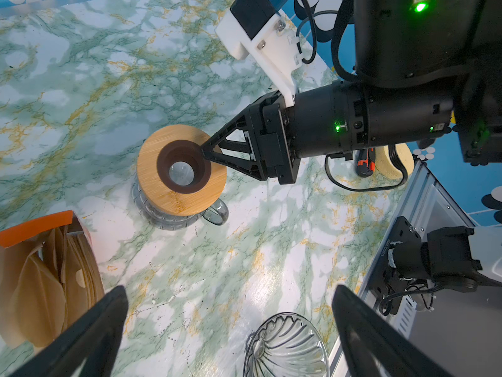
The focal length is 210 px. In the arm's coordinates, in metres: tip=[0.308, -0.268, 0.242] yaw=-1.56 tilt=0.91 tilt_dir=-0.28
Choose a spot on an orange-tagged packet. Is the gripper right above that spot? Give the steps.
Orange-tagged packet: pixel (41, 281)
Where the gripper would land: (170, 277)
Offset right in the picture ≈ -0.111 m
Offset up in the picture ≈ 0.003 m
Picture right, in the arm's axes = (cos(yaw), sin(yaw)) = (cos(-1.56), sin(-1.56)) = (0.011, -1.000)
Picture up, in the arm's axes = (-sin(yaw), cos(yaw)) = (1.000, 0.011)
Move = offset right × picture right + offset up × picture up = -0.111 × (0.011, -1.000) + 0.003 × (1.000, 0.011) = (0.002, 0.111) m
Target = tip + move = (0.308, -0.268) + (0.002, 0.111) = (0.310, -0.157) m
Distance to move = √(0.002² + 0.111²) = 0.111 m
Lined up (within 0.02 m)? 0.111 ≥ 0.02, so no
